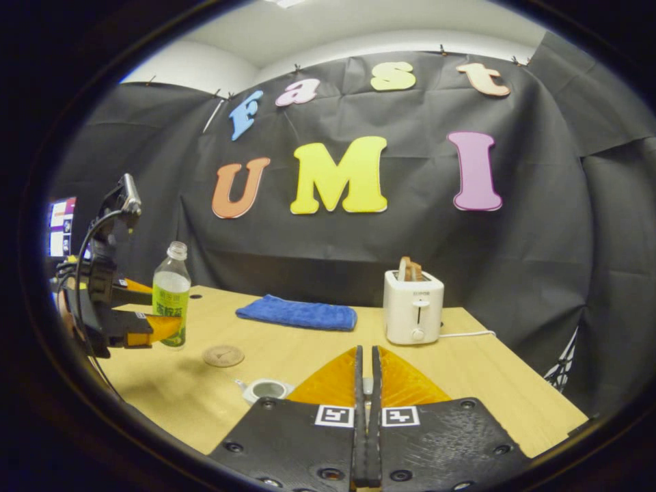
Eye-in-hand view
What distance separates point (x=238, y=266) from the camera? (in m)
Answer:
0.864
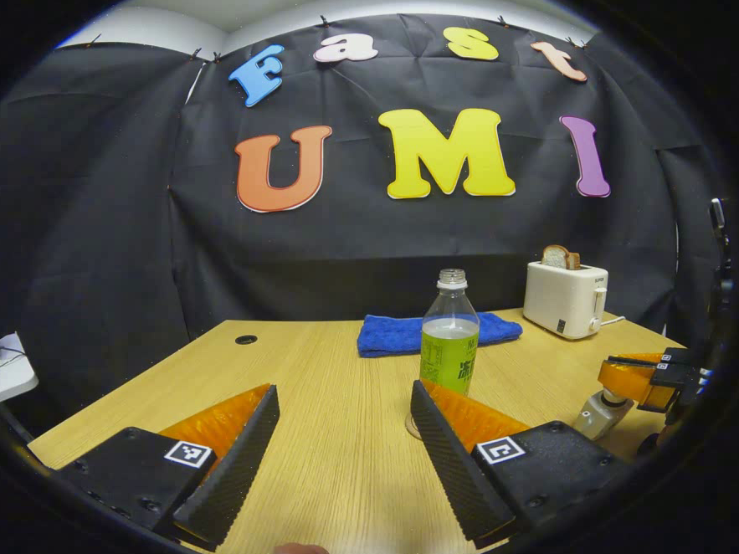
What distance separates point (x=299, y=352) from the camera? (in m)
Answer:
0.479
